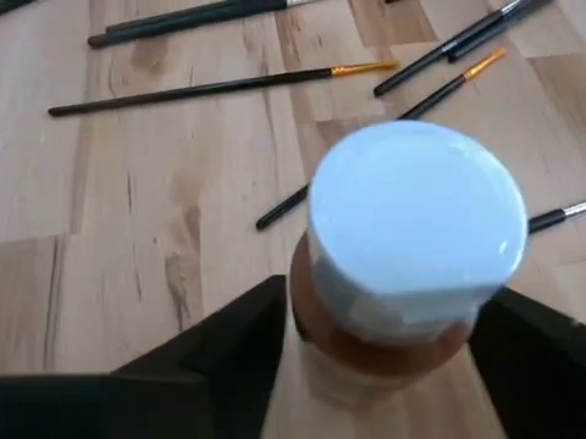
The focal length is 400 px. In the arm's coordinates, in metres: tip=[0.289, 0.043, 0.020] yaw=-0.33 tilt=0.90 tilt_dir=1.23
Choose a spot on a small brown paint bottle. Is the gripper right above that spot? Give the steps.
Small brown paint bottle: pixel (403, 274)
Going straight down, the gripper lands at: (370, 323)
Gap right in the picture ≈ -0.004 m
Gap up in the picture ≈ -0.022 m, ignoring height (the point only appears above the landing spot because of the viewpoint)
Picture right, in the arm's axes = (cos(yaw), sin(yaw)) = (cos(-0.33), sin(-0.33)) = (0.946, -0.324)
Picture up, in the arm's axes = (-sin(yaw), cos(yaw)) = (0.324, 0.946)
Move = gap right × picture right + gap up × picture up = -0.004 × (0.946, -0.324) + (-0.022) × (0.324, 0.946) = (-0.011, -0.020) m
Goal = tip + move = (0.289, 0.043) + (-0.011, -0.020) = (0.278, 0.023) m
Length of the move = √((-0.011)² + (-0.020)²) = 0.023 m
Lined up (within 0.02 m)? 0.023 ≥ 0.02, so no
